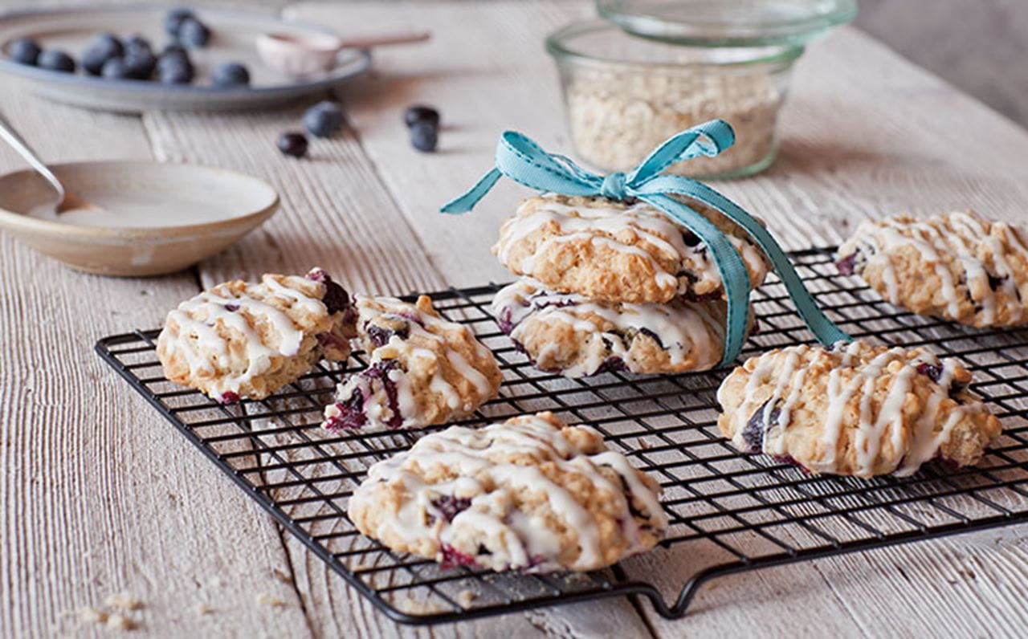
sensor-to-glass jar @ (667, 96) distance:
33 inches.
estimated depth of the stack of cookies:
24 inches.
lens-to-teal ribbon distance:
25 inches.
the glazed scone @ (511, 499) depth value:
21 inches.
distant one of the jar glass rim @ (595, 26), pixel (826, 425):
The jar glass rim @ (595, 26).
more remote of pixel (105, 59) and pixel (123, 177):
Pixel (105, 59).
